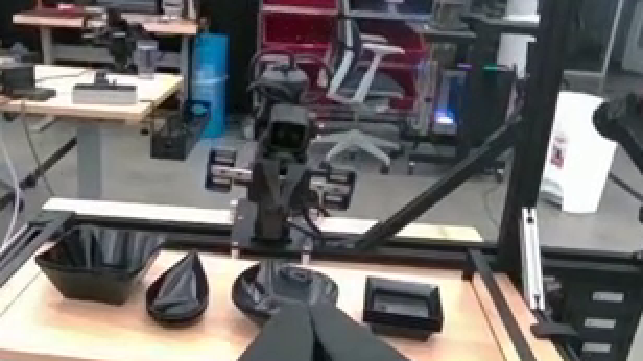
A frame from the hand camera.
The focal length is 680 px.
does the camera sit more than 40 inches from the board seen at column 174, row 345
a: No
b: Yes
a
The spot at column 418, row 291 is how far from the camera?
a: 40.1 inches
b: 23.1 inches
b
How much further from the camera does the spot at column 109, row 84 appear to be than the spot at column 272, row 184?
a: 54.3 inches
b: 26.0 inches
a
